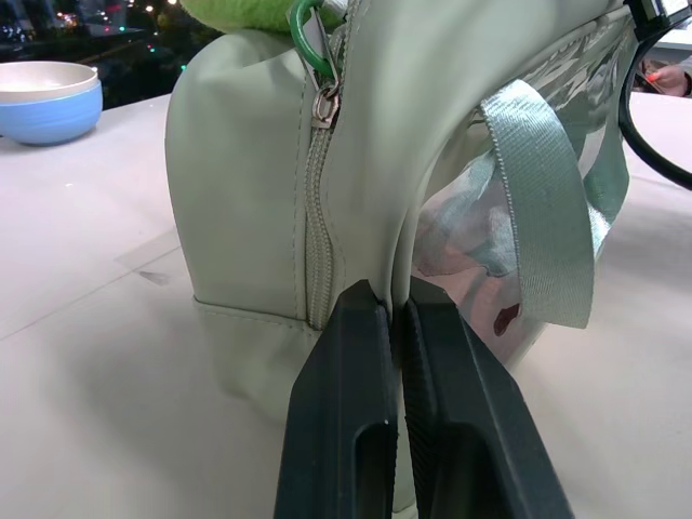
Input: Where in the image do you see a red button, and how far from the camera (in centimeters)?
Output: This photo doesn't show any red button.
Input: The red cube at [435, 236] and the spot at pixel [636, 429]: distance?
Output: I don't see the red cube anywhere in the frame.
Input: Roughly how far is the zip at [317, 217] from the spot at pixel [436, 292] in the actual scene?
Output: 4.3 cm
